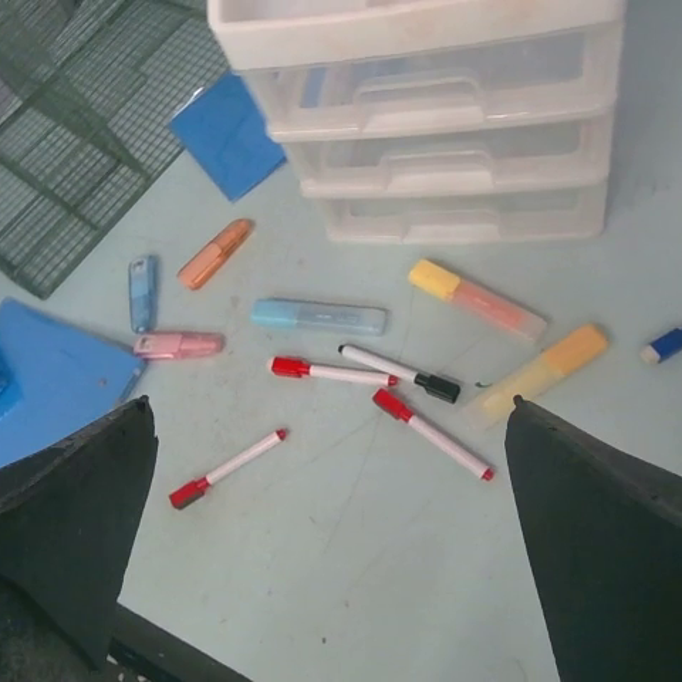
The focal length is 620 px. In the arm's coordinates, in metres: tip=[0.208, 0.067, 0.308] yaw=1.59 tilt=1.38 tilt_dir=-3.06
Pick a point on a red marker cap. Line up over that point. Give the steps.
Red marker cap: pixel (387, 401)
Going straight down, the gripper lands at: (478, 564)
Offset right in the image ≈ -0.055 m
Offset up in the image ≈ 0.117 m
Image right, in the arm's axes = (cos(yaw), sin(yaw)) = (cos(1.59), sin(1.59)) = (-0.019, 1.000)
Image up, in the arm's axes = (-sin(yaw), cos(yaw)) = (-1.000, -0.019)
Move = offset right · image right + offset up · image up = -0.055 · (-0.019, 1.000) + 0.117 · (-1.000, -0.019) = (-0.116, -0.057) m
Target = tip + move = (0.208, 0.067) + (-0.116, -0.057) = (0.092, 0.010) m
Distance to move = √((-0.116)² + (-0.057)²) = 0.129 m
Lined up before the move (within 0.02 m)? 0.129 ≥ 0.02, so no
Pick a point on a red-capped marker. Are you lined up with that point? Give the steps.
Red-capped marker: pixel (291, 368)
Going straight down, the gripper lands at: (478, 564)
Offset right in the image ≈ -0.133 m
Offset up in the image ≈ 0.156 m
Image right, in the arm's axes = (cos(yaw), sin(yaw)) = (cos(1.59), sin(1.59)) = (-0.019, 1.000)
Image up, in the arm's axes = (-sin(yaw), cos(yaw)) = (-1.000, -0.019)
Move = offset right · image right + offset up · image up = -0.133 · (-0.019, 1.000) + 0.156 · (-1.000, -0.019) = (-0.153, -0.136) m
Target = tip + move = (0.208, 0.067) + (-0.153, -0.136) = (0.055, -0.069) m
Distance to move = √((-0.153)² + (-0.136)²) = 0.205 m
Lined up (within 0.02 m)? 0.205 ≥ 0.02, so no
